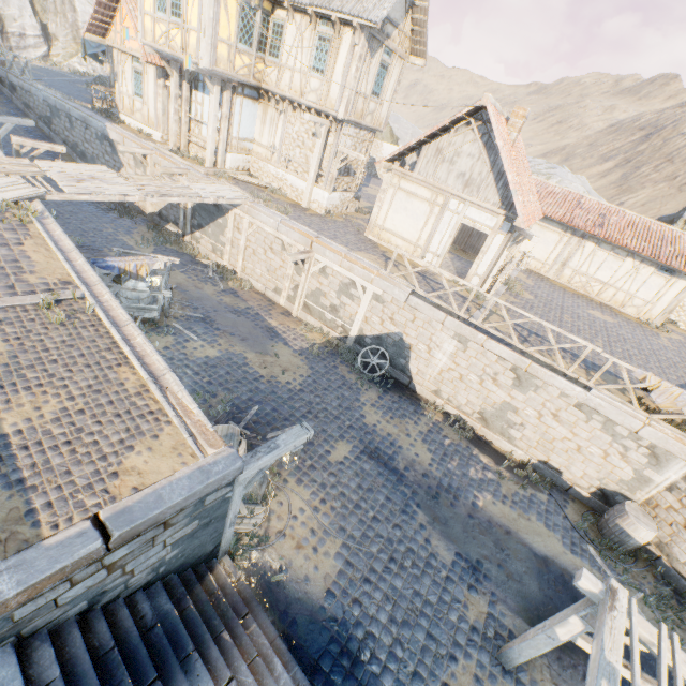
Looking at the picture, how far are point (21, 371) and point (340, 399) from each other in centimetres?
800

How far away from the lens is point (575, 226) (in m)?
18.2

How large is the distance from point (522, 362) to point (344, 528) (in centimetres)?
706

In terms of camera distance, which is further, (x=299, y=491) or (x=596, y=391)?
(x=596, y=391)

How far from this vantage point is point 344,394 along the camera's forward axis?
11.6 m

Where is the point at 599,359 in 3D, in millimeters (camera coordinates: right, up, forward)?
(9151, -592, 12227)

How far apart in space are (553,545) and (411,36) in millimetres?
20090

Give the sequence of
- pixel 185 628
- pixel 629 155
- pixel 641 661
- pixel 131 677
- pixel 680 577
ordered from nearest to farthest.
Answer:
pixel 131 677 → pixel 185 628 → pixel 641 661 → pixel 680 577 → pixel 629 155

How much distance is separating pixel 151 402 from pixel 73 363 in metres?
1.42

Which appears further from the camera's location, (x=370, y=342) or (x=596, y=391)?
(x=370, y=342)

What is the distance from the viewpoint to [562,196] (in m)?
20.3

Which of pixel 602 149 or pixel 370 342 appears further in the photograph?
pixel 602 149

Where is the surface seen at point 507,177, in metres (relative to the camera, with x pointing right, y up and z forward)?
(5.48, 5.51, 11.42)

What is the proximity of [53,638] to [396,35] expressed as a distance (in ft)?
66.1

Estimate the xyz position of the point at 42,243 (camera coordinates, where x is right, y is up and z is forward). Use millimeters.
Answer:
(-6667, 2198, 7605)

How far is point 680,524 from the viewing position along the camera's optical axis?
9359mm

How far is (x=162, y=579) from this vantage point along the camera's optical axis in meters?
5.30

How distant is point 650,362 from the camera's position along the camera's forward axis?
13609 millimetres

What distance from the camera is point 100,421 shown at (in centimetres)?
470

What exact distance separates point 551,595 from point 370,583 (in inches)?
181

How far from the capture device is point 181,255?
15969 millimetres

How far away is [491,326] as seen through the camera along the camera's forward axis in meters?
11.7

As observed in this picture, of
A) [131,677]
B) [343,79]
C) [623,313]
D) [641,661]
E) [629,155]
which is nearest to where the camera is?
[131,677]
